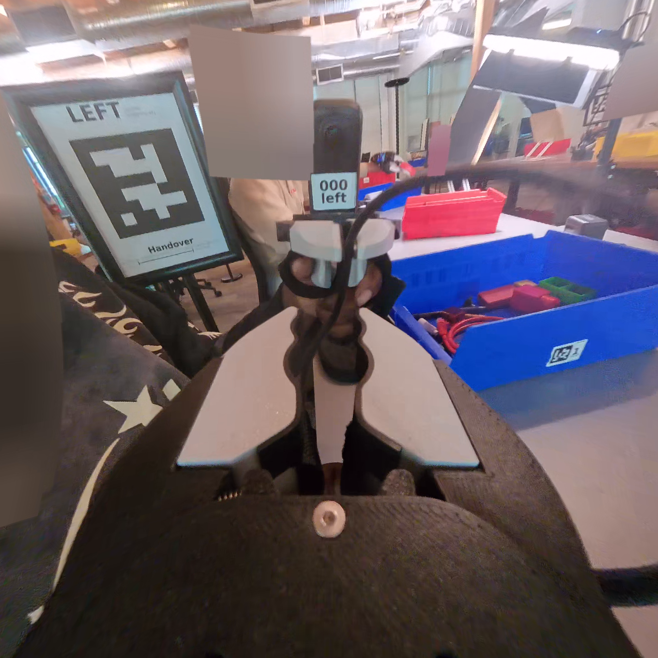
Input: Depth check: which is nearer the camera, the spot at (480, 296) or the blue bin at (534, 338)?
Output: The blue bin at (534, 338)
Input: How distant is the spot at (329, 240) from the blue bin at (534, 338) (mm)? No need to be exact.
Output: 261 mm
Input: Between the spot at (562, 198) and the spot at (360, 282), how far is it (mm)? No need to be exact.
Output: 2976 mm
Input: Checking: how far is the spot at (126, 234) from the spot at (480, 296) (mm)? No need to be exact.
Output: 633 mm
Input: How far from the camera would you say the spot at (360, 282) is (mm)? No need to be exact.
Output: 191 mm
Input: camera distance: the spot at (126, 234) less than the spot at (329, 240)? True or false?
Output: False
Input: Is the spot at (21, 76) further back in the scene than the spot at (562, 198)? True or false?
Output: True
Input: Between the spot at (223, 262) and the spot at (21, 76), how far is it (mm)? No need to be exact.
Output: 5949 mm
